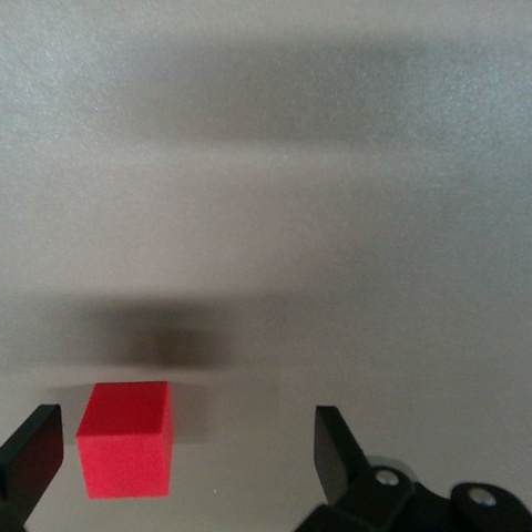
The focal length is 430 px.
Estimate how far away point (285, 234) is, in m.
0.174
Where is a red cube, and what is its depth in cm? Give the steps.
Position in the image: (124, 438)
Opposite edges: (122, 382), (126, 498)
Span in pixels = √((126 - 122)² + (498 - 382)²) = 116 px
Actual span ≈ 4.9 cm
Distance = focal length · actual span / span in pixels = 430 · 4.9 / 116 = 18.2 cm
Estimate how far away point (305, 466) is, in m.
0.218
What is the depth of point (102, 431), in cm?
17.5
